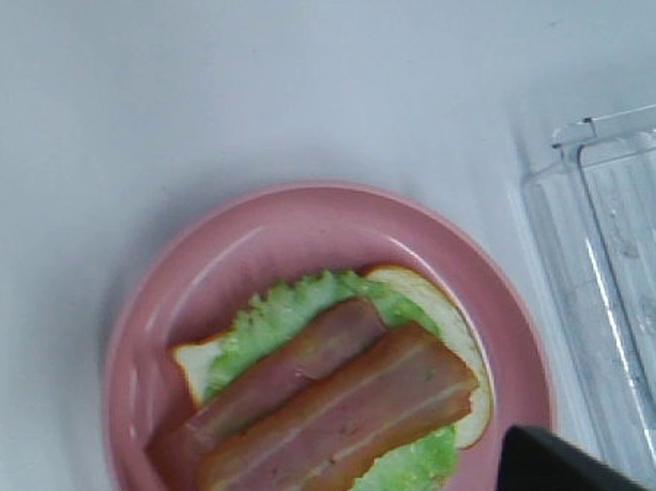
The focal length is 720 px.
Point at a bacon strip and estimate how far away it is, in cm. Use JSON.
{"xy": [288, 466], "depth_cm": 30.1}
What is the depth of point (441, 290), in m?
0.35
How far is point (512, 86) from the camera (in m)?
0.38
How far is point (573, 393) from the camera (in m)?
0.37
